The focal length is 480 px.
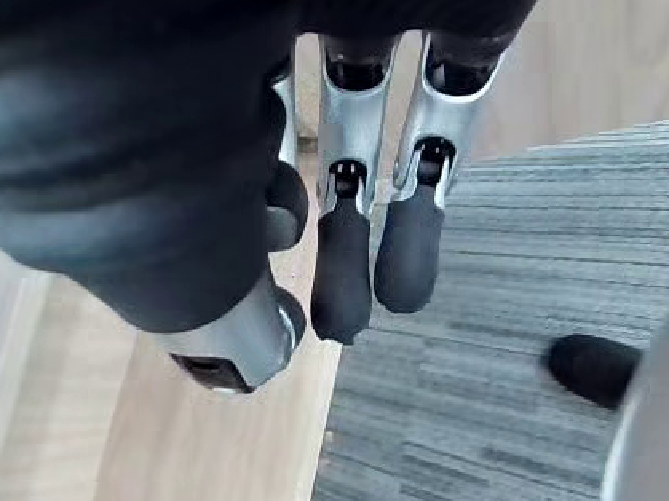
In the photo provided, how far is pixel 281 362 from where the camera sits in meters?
0.115

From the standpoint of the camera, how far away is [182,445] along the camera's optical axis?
0.705 m

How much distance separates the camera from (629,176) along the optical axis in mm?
644

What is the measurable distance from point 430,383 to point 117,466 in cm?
52.0

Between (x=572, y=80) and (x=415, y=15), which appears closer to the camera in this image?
(x=415, y=15)

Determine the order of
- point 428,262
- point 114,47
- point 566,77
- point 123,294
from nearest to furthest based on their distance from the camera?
point 114,47 < point 123,294 < point 428,262 < point 566,77

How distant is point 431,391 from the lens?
0.658 meters

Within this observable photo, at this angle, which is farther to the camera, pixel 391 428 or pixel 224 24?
pixel 391 428

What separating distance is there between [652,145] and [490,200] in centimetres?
19.1

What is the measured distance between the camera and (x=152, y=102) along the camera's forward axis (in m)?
0.061

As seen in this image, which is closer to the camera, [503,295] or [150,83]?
[150,83]

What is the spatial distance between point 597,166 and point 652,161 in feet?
0.184

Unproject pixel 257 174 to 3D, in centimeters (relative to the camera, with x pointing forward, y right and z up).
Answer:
(8.0, -1.3, 1.3)

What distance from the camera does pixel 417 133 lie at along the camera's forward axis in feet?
0.432

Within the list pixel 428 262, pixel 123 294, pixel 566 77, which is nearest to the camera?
pixel 123 294

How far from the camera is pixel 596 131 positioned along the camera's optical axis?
0.640m

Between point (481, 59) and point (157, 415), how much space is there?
0.767 meters

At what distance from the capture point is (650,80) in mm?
538

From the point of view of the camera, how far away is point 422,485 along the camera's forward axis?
2.055 feet

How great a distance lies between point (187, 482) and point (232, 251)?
2.361ft

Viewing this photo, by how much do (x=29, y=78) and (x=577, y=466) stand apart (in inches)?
25.68

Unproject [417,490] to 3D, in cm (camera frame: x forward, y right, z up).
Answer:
(62.6, 10.5, -30.9)

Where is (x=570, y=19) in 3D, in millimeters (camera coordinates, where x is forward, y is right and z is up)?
(456, 204, 201)
